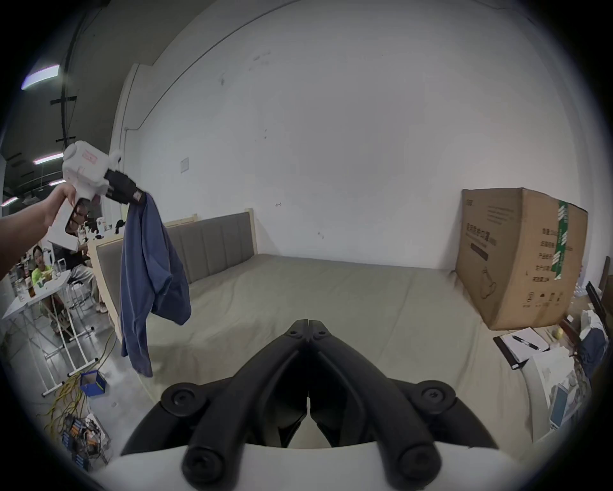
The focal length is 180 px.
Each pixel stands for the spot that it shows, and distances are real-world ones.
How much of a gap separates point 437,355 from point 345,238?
0.902m

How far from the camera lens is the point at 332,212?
1.183m

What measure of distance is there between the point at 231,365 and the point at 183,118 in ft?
9.131

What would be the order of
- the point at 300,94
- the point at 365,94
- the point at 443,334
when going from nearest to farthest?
1. the point at 443,334
2. the point at 365,94
3. the point at 300,94

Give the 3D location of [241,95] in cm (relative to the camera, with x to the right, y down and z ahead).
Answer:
(-59.9, -139.1, 123.0)

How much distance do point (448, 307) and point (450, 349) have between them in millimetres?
255

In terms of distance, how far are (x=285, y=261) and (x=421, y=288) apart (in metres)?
0.882

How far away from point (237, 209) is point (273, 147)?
638 mm

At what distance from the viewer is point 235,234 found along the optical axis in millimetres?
1293

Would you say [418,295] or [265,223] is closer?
[418,295]

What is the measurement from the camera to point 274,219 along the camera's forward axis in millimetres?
1397

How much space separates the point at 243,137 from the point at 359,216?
46.52 inches

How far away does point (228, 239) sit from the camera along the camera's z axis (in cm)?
122.8

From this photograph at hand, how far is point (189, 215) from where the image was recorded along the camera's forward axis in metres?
1.931

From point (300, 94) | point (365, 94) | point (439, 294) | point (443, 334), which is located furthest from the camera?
point (300, 94)

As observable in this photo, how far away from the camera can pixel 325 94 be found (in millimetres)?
968

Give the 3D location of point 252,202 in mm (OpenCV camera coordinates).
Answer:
(-454, -362, 1451)

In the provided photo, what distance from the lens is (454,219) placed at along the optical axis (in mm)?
846

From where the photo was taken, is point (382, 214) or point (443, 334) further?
point (382, 214)

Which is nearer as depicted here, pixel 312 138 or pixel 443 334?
pixel 443 334

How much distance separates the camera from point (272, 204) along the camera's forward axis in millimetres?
1371

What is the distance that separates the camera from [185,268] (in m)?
0.915

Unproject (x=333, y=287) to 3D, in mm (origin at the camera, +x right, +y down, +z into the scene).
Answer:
(133, 202, 853)
